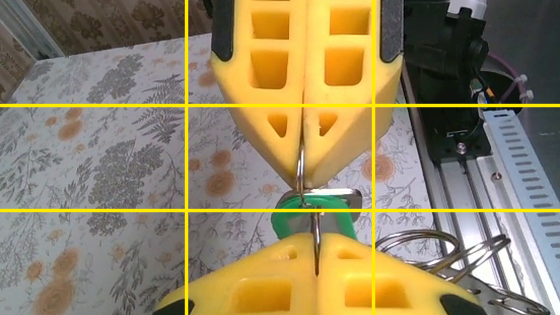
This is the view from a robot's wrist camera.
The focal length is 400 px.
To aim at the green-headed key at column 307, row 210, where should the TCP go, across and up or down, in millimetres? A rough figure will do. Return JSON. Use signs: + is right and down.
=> {"right_mm": -2, "down_mm": -3}
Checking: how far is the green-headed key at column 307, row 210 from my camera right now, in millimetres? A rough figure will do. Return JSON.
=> {"value_mm": 102}
